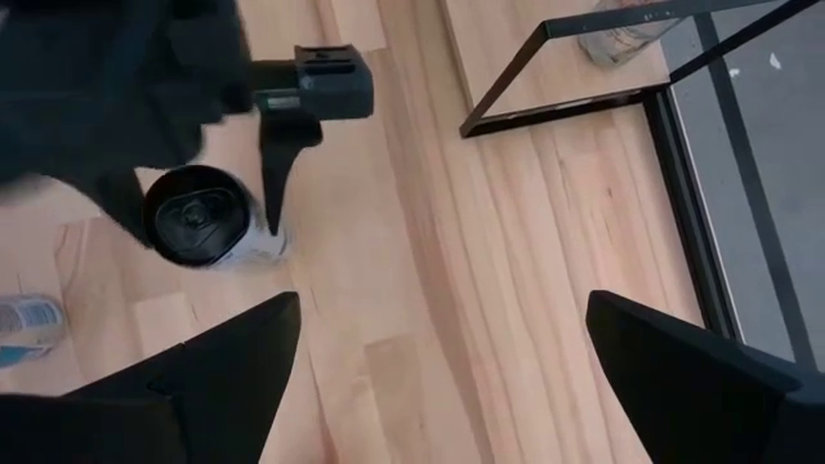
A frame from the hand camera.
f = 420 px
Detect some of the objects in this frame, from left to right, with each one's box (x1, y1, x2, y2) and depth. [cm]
- black metal frame shelf: [460, 0, 819, 365], 41.7 cm
- clear plastic bottle: [579, 0, 682, 67], 35.3 cm

